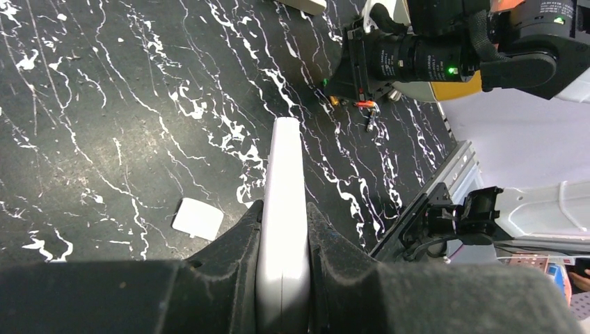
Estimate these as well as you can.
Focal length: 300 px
[request] distance from camera to pixel [385, 218]?
[reply] 526 mm
[request] From this vantage point, how far off is pixel [299, 297]?
[reply] 84 mm
[request] What distance is pixel [252, 195] from the camera at?
[reply] 375 mm
